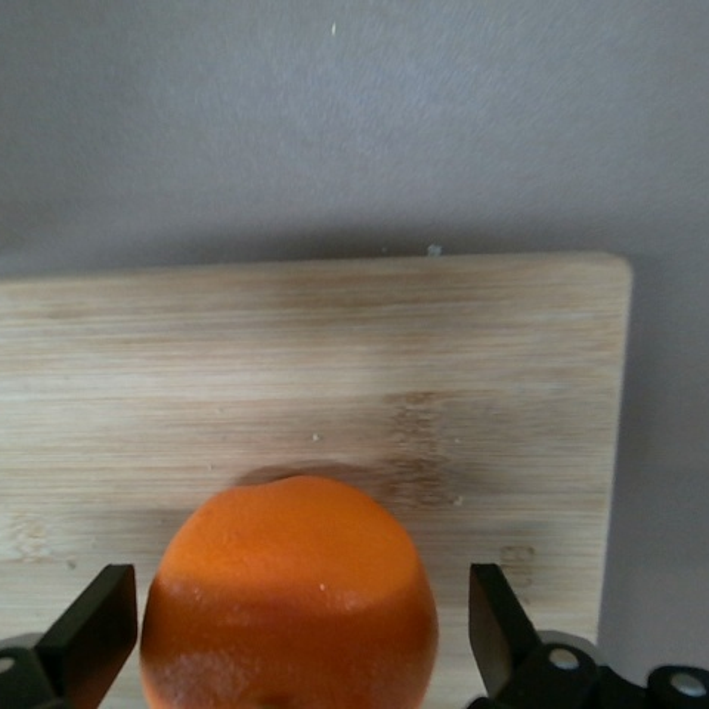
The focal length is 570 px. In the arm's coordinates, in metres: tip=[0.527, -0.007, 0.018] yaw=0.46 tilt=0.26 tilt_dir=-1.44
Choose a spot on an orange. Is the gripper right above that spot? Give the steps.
Orange: at (288, 598)
Going straight down, the gripper lands at: (314, 526)
Error right in the image ≈ 0.002 m
Error up in the image ≈ 0.025 m (measured in the arm's xy plane; from this camera angle, the point appears below the landing spot)
Image right, in the arm's axes = (cos(yaw), sin(yaw)) = (cos(0.46), sin(0.46)) = (0.896, 0.444)
Image up, in the arm's axes = (-sin(yaw), cos(yaw)) = (-0.444, 0.896)
Move = error right × image right + error up × image up = 0.002 × (0.896, 0.444) + 0.025 × (-0.444, 0.896) = (-0.009, 0.023) m
Goal = tip + move = (0.527, -0.007) + (-0.009, 0.023) = (0.518, 0.016) m
Distance to move = √((-0.009)² + 0.023²) = 0.025 m
Lined up (within 0.02 m)? 0.025 ≥ 0.02, so no
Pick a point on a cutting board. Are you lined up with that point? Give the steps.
Cutting board: at (248, 371)
Going straight down, the gripper lands at: (314, 526)
Error right in the image ≈ -0.016 m
Error up in the image ≈ 0.058 m
Image right, in the arm's axes = (cos(yaw), sin(yaw)) = (cos(0.46), sin(0.46)) = (0.896, 0.444)
Image up, in the arm's axes = (-sin(yaw), cos(yaw)) = (-0.444, 0.896)
Move = error right × image right + error up × image up = -0.016 × (0.896, 0.444) + 0.058 × (-0.444, 0.896) = (-0.040, 0.045) m
Goal = tip + move = (0.527, -0.007) + (-0.040, 0.045) = (0.487, 0.038) m
Distance to move = √((-0.040)² + 0.045²) = 0.060 m
Lined up (within 0.02 m)? 0.060 ≥ 0.02, so no
